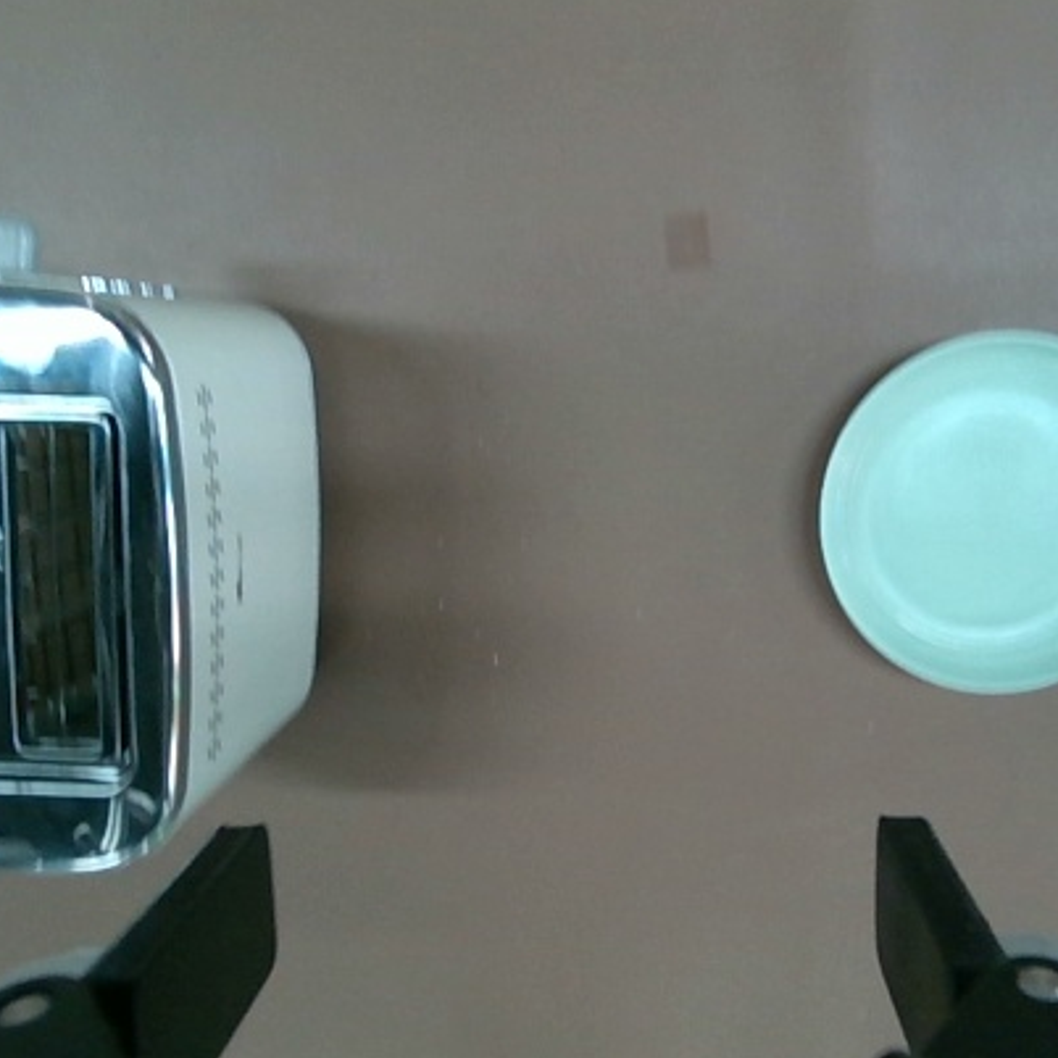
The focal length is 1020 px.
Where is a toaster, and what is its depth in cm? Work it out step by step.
Pixel: (67, 501)
Endpoints: (61, 277), (61, 869)
Size in the image = 869 - 277 = 592 px
Physical size: about 24.8 cm
Distance from the camera = focal length * physical size / size in the image = 1020 * 24.8 / 592 = 42.7 cm
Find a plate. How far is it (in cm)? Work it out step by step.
Pixel: (1001, 506)
Endpoints: (1001, 332), (1001, 690)
Size in the image = 690 - 332 = 358 px
Physical size: about 20.0 cm
Distance from the camera = focal length * physical size / size in the image = 1020 * 20.0 / 358 = 57.0 cm
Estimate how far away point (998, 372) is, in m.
0.558
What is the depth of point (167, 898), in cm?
12.6
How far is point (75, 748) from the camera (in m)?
0.422
